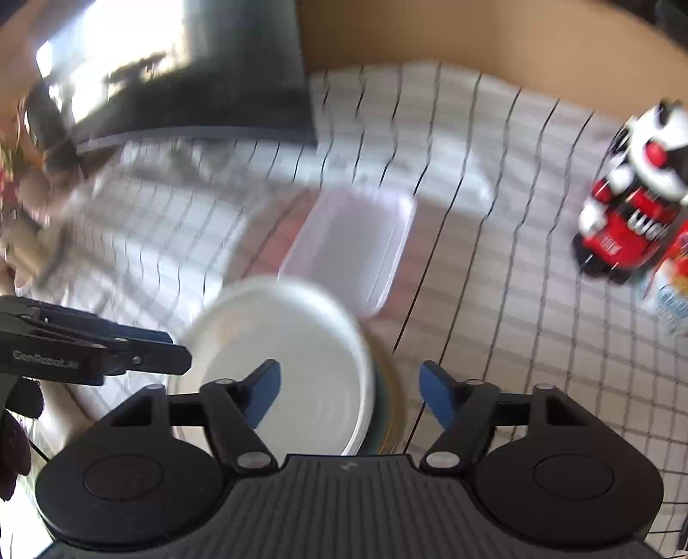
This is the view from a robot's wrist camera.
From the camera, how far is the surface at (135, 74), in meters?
0.343 meters

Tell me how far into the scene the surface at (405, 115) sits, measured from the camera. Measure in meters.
0.361 meters

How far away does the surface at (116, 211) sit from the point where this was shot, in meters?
0.428 meters

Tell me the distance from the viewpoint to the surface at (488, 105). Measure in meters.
0.325 meters

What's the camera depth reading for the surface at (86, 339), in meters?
0.106 meters

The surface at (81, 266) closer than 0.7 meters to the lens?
yes

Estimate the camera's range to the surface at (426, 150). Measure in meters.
0.372 meters

